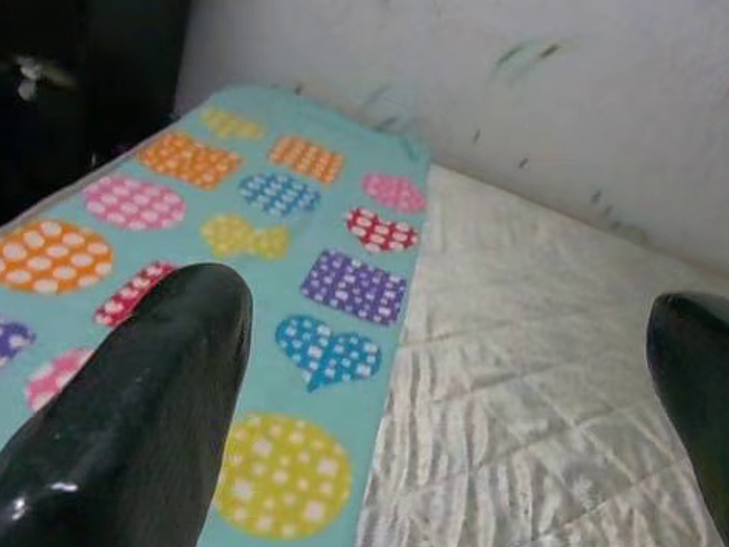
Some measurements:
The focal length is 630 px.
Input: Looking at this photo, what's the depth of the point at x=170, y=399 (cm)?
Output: approximately 7.0 cm
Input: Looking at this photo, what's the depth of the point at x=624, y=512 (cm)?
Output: approximately 64.9 cm
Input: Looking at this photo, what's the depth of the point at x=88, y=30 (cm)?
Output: approximately 103.1 cm
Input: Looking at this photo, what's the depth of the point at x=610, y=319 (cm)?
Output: approximately 100.3 cm
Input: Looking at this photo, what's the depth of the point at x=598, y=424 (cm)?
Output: approximately 76.0 cm
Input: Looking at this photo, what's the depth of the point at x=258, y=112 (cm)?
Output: approximately 121.1 cm
